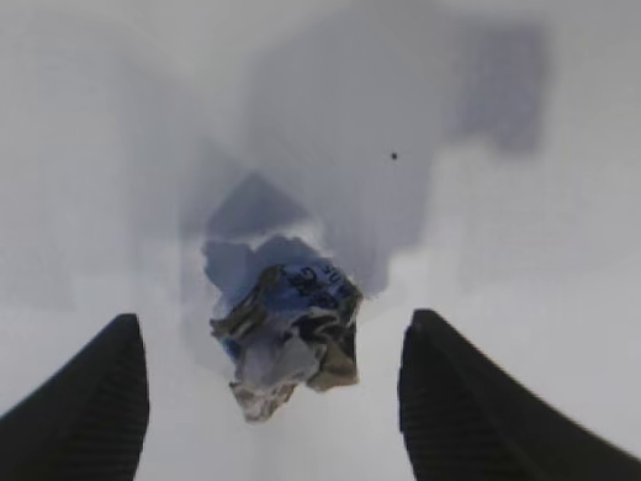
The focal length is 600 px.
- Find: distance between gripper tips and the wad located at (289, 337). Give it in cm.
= 0.4
